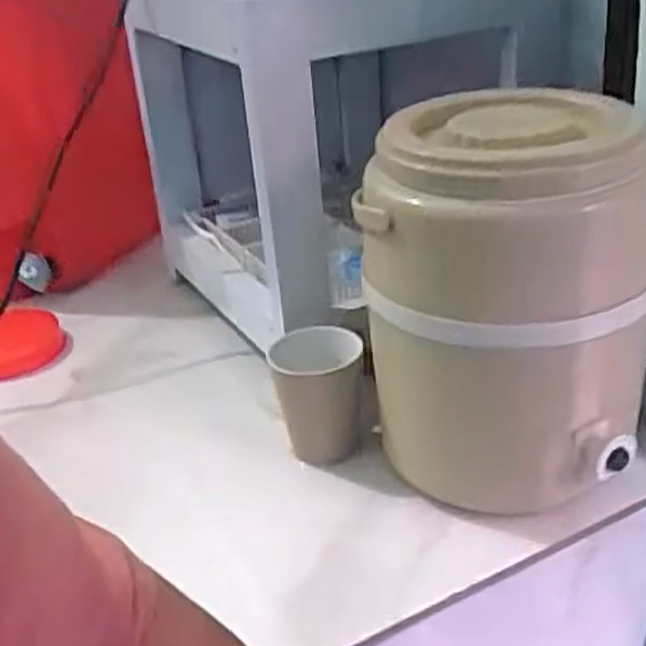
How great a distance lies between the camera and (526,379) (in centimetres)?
59.7

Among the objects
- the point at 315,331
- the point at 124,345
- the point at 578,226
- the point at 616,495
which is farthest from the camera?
the point at 124,345

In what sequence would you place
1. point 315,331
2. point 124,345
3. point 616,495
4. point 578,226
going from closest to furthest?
point 578,226 → point 616,495 → point 315,331 → point 124,345

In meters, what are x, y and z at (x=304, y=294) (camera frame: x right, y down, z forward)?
(-0.021, -0.032, 0.957)

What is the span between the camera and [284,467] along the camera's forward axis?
0.728 meters

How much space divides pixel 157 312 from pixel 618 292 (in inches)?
22.49

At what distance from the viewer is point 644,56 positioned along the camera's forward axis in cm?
64.3

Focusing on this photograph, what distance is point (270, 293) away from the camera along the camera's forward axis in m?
0.859

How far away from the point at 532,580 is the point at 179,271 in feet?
1.769

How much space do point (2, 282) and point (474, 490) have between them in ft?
2.173

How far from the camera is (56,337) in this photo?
965mm

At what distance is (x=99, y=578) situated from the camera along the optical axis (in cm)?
31.2

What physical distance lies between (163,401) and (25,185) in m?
0.320

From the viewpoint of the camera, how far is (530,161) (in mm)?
545

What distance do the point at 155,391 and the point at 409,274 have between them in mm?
358

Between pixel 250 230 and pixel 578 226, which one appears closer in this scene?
pixel 578 226

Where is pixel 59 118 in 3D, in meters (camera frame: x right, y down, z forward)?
(-0.293, -0.228, 0.974)

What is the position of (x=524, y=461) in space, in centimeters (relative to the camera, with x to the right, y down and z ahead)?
(15.1, 10.4, 63.9)

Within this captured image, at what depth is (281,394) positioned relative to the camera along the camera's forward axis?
801mm

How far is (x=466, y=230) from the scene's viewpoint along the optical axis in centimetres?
57.8

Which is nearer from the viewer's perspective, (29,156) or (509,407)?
(509,407)

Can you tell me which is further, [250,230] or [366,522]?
[250,230]

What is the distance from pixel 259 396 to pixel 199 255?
0.242 metres
